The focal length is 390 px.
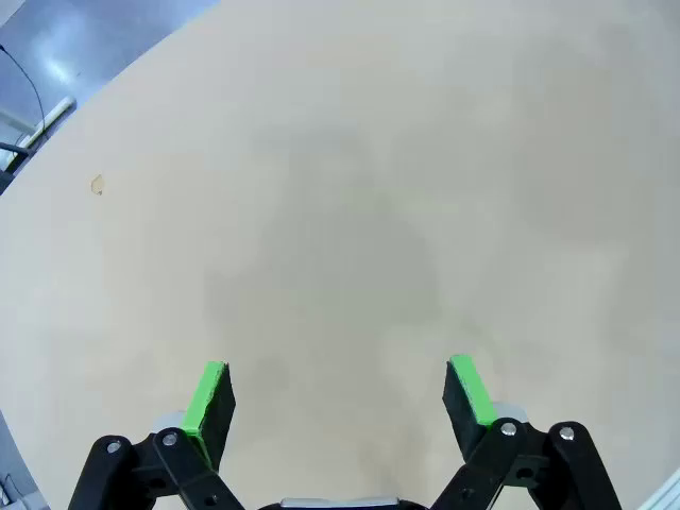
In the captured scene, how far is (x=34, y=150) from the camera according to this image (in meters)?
1.378

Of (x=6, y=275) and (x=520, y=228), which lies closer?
(x=520, y=228)

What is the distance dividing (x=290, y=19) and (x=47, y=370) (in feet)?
1.281

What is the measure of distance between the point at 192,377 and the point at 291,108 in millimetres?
215

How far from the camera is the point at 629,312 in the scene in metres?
0.230

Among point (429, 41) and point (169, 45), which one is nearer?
point (429, 41)

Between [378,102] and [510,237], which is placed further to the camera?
[378,102]

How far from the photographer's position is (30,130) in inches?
51.67

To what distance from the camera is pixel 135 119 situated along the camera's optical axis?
0.294 metres

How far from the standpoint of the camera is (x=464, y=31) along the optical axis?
0.885 feet

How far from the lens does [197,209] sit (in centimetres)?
27.6

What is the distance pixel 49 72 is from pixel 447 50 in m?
2.202

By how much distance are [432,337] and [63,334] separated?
1.023 ft

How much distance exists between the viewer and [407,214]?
0.845 feet

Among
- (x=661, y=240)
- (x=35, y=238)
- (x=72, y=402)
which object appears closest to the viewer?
(x=661, y=240)

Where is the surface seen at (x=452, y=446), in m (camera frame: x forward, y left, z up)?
(0.236, -0.078, -0.126)

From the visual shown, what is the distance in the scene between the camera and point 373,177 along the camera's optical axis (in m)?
0.263

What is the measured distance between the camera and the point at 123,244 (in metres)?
0.281

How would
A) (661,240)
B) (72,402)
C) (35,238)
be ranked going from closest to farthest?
(661,240), (72,402), (35,238)

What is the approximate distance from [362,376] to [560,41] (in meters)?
0.324

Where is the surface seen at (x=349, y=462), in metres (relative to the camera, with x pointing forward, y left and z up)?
(0.243, -0.007, -0.139)

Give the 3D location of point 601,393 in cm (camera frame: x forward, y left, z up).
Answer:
(22.6, -19.4, -9.7)

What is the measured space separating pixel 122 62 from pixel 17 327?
1.597 m
